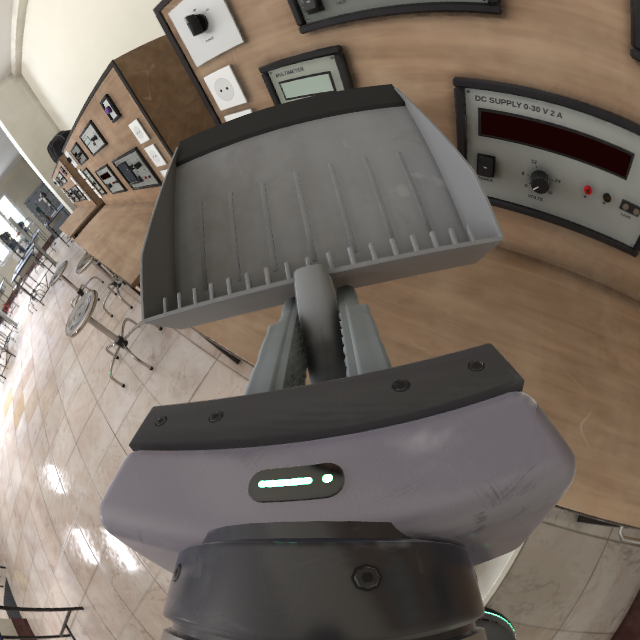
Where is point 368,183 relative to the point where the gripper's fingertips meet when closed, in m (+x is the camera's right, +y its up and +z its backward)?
(0.037, 0.102, -0.022)

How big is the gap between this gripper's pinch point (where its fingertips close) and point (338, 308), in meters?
0.036

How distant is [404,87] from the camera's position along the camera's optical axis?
0.268 meters

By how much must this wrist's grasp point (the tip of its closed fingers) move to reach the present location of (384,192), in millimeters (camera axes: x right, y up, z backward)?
(49, 93, -19)

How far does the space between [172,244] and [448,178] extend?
0.239 meters

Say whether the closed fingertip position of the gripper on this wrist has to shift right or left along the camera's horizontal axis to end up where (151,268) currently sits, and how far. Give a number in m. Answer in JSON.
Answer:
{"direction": "left", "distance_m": 0.130}

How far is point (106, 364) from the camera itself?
1.745 meters

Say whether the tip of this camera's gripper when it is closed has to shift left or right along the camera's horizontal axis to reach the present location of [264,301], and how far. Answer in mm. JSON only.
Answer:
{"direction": "left", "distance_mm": 39}

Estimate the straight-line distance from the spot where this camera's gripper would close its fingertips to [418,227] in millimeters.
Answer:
96

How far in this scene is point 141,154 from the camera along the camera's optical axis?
2.356ft

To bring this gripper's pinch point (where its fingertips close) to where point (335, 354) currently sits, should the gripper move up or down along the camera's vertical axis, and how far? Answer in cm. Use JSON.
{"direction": "down", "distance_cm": 2.5}

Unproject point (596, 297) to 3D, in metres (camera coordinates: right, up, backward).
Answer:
(0.438, 0.036, -0.296)

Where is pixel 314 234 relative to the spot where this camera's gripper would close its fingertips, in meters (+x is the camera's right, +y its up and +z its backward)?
(-0.006, 0.057, -0.022)

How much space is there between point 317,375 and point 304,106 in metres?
0.257

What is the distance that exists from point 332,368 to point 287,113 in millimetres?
247

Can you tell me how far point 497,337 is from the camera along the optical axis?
0.330 metres

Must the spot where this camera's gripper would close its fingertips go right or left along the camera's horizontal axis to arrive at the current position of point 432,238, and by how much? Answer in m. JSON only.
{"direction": "right", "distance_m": 0.064}

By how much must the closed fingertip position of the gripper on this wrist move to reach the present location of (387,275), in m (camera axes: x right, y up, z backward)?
(0.043, 0.022, 0.003)

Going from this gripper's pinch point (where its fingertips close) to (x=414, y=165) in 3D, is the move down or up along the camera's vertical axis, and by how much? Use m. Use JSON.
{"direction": "up", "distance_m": 0.121}

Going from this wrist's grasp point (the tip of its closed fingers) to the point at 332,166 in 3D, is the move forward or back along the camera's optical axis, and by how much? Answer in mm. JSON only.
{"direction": "forward", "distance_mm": 27}
